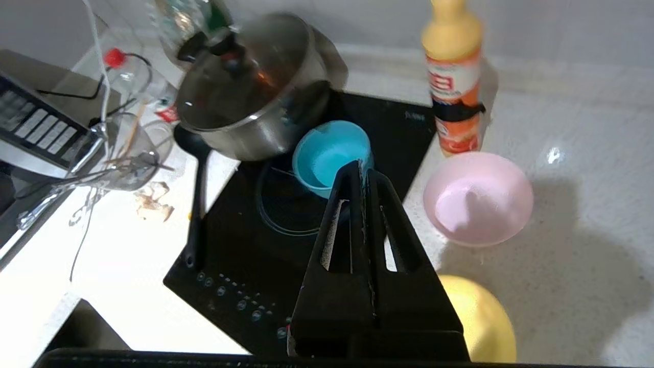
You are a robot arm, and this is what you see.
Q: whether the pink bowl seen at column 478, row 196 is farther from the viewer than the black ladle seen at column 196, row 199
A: no
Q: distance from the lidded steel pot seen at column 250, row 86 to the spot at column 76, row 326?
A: The spot at column 76, row 326 lies at a distance from the lidded steel pot seen at column 250, row 86 of about 0.504 metres.
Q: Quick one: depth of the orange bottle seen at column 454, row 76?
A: Seen from the camera, the orange bottle seen at column 454, row 76 lies at a depth of 0.337 metres.
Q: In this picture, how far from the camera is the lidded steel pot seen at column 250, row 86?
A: The camera sees the lidded steel pot seen at column 250, row 86 at a depth of 0.544 metres.
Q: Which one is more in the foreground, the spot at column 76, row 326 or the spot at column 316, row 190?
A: Between the spot at column 76, row 326 and the spot at column 316, row 190, the lens is nearest to the spot at column 316, row 190.
